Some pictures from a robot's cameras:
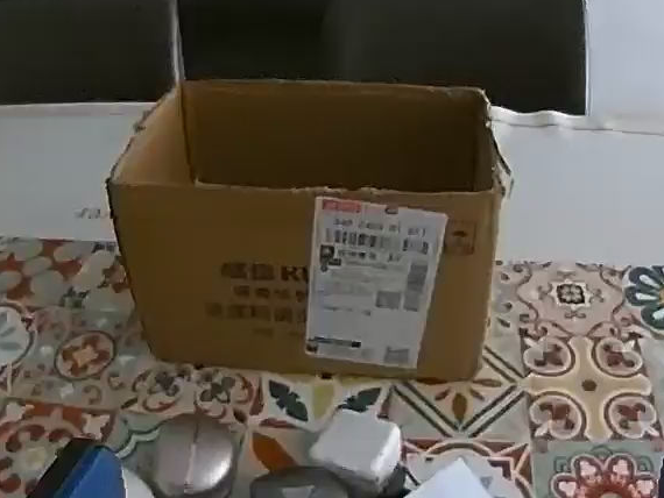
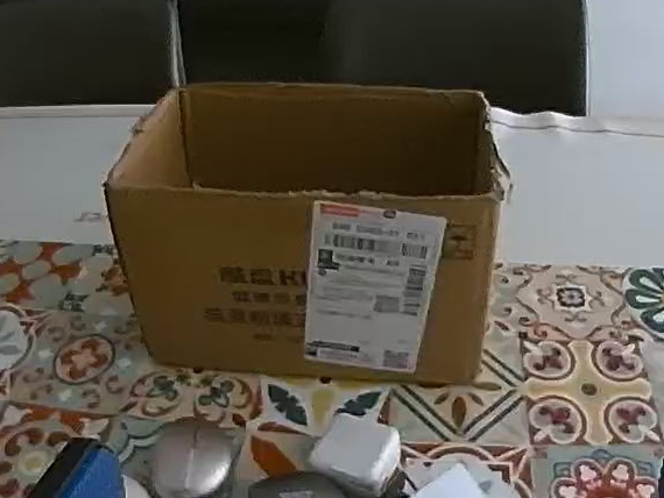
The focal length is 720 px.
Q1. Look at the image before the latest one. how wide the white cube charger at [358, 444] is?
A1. 0.050 m.

